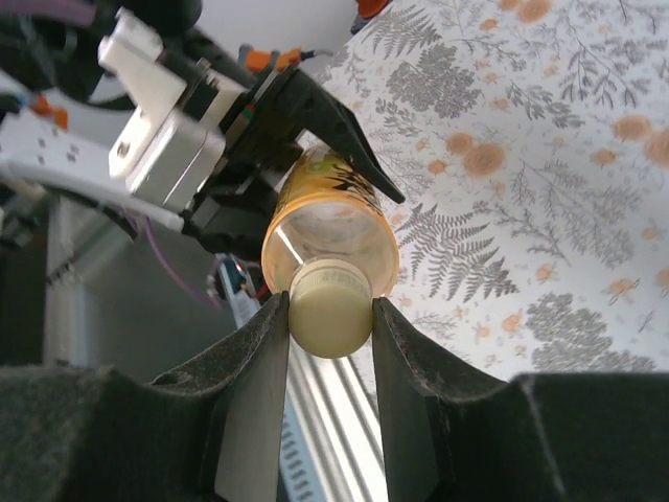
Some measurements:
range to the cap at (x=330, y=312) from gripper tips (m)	0.01
